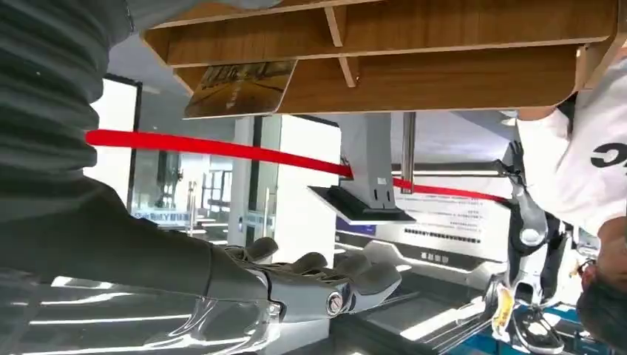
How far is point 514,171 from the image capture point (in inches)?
63.03

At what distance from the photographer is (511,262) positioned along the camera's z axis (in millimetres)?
1635

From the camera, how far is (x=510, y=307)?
1.726 m

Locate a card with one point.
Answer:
(237,88)

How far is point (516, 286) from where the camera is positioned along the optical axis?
1.631 meters

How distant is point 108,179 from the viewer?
2790 millimetres

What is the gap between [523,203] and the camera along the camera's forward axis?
153.5cm

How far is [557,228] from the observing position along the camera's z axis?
1553 millimetres

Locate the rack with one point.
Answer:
[444,66]

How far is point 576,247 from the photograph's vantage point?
346.3cm
